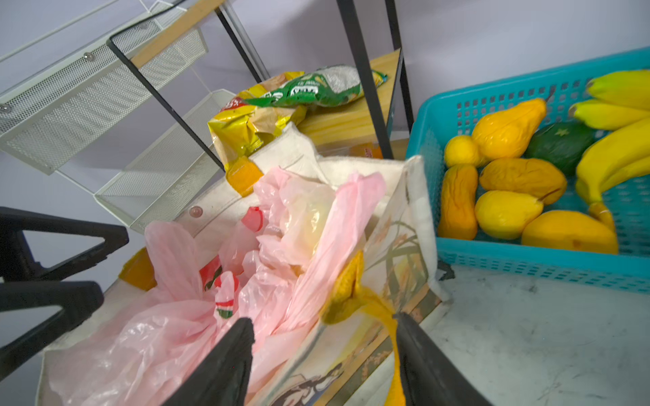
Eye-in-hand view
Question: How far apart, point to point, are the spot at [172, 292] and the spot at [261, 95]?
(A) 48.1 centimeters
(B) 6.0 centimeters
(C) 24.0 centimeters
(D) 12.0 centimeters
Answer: C

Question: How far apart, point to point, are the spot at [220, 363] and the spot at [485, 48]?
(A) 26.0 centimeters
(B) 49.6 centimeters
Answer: B

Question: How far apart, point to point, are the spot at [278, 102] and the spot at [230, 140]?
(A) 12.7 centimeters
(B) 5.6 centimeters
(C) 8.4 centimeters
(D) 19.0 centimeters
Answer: C

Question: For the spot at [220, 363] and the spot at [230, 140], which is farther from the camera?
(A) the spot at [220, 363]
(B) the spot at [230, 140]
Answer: B

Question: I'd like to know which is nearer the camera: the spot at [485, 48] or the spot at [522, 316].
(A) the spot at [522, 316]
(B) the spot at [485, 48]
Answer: A

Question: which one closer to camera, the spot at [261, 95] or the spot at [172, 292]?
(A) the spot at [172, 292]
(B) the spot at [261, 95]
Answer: A

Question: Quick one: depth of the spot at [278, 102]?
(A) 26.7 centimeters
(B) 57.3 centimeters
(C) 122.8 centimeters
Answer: A

